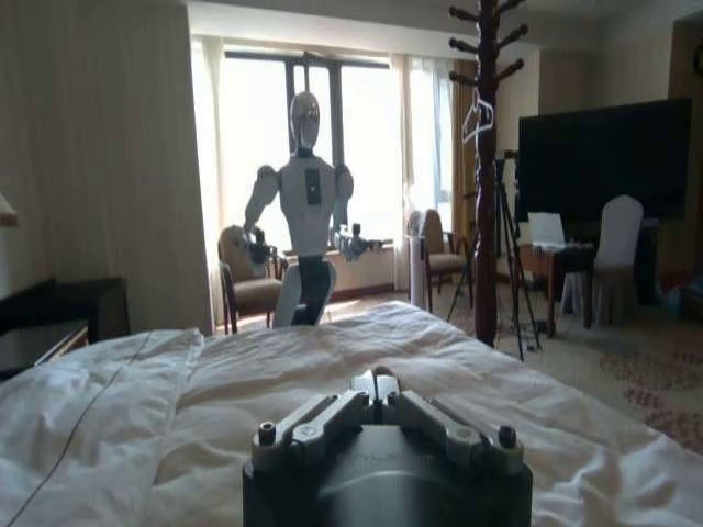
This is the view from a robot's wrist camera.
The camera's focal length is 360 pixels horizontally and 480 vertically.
camera depth of pixel x=42, y=461	2.3 ft
pixel x=305, y=228 vs pixel x=98, y=146 farther	pixel x=98, y=146
Euclidean distance pixel x=147, y=217 to pixel x=305, y=228	6.3 ft
distance camera to pixel x=149, y=323	9.9 ft
pixel x=383, y=38 camera distance	12.7 ft
